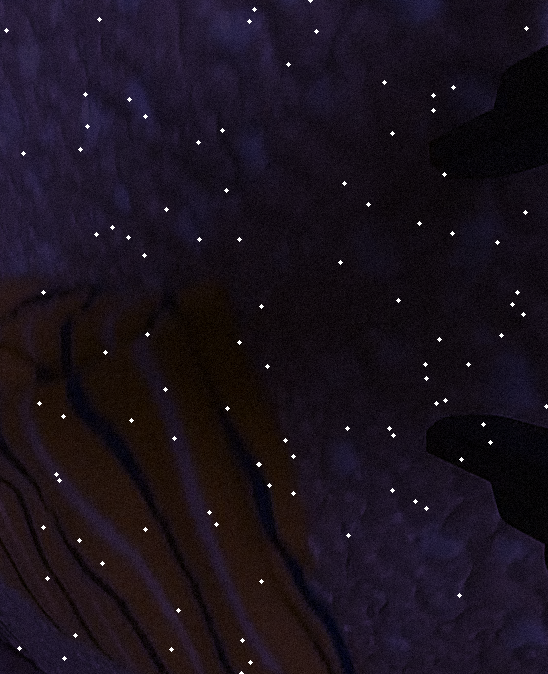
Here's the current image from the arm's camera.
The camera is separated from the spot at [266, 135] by 17 centimetres.
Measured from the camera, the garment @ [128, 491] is 20 centimetres away.
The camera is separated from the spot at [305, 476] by 22 centimetres.
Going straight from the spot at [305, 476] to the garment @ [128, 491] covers 6 centimetres.
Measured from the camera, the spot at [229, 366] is 20 centimetres away.
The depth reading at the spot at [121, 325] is 19 centimetres.
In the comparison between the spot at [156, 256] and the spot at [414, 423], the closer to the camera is the spot at [414, 423].
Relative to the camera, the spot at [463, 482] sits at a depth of 18 centimetres.
